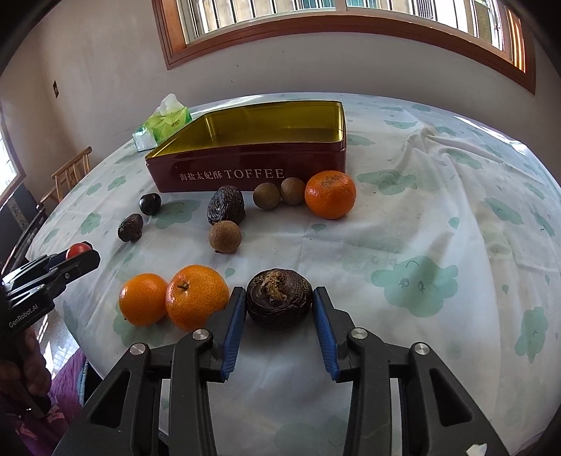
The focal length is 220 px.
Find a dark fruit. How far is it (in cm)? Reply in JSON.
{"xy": [279, 295], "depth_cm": 10.8}
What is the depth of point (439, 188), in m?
0.175
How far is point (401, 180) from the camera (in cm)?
19.4
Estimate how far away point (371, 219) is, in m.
0.162
